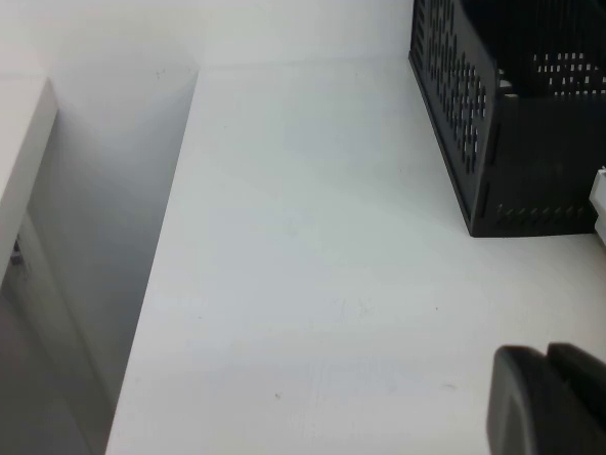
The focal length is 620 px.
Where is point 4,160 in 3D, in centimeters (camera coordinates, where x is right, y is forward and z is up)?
(-24.0, 49.9, 5.4)

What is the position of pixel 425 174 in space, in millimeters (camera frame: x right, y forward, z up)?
(91, 460, 39)

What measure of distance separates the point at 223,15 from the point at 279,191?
22.1 centimetres

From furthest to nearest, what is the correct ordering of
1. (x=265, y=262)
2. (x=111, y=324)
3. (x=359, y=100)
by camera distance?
(x=111, y=324) → (x=359, y=100) → (x=265, y=262)

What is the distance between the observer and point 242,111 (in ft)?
1.796

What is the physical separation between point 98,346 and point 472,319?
24.97 inches

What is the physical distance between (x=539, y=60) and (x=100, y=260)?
543 mm

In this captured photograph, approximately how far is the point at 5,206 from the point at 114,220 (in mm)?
267

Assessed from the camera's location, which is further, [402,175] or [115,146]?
[115,146]

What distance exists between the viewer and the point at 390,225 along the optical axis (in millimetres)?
416

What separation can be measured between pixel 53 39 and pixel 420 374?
475mm

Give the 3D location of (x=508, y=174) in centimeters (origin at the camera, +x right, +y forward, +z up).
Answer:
(12.1, 37.0, 3.1)

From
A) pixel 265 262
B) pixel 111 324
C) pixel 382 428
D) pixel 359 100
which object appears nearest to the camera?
pixel 382 428

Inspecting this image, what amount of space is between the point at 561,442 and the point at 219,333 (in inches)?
11.07

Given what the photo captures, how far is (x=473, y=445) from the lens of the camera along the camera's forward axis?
28.6 cm

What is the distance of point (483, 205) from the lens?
1.269 ft

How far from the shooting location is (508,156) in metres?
0.361

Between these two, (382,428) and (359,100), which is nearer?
(382,428)

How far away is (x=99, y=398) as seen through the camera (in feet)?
2.665

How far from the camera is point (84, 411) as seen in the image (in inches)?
31.34

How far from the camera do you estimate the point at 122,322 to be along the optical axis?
0.839m

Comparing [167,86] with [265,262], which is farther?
[167,86]

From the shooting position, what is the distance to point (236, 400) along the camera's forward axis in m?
0.312
